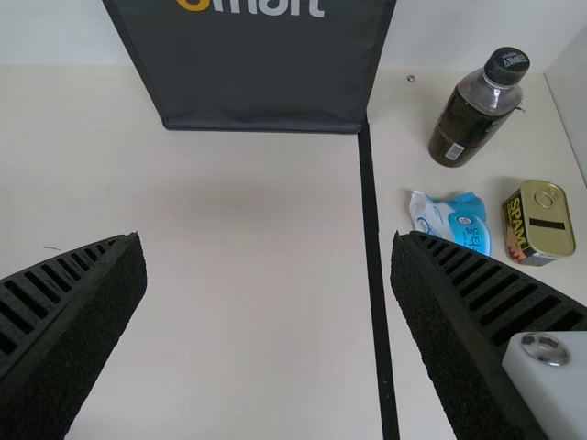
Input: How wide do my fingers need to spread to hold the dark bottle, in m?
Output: 0.070 m
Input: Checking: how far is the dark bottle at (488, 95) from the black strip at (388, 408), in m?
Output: 0.362 m
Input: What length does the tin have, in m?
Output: 0.105 m
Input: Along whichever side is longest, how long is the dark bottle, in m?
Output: 0.164 m
